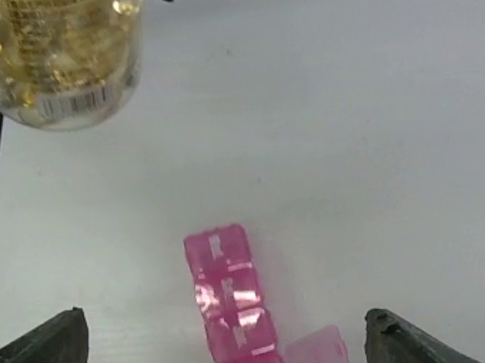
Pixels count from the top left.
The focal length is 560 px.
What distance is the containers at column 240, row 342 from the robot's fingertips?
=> Right now, the containers at column 240, row 342 is 175 millimeters from the gripper tips.
